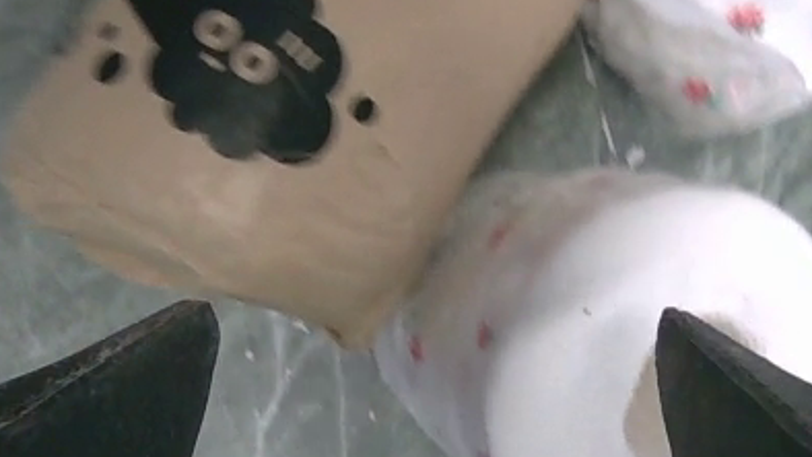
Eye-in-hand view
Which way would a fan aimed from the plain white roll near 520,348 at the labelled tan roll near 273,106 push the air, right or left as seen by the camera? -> left
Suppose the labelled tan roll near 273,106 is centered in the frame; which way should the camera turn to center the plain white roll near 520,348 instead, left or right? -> right
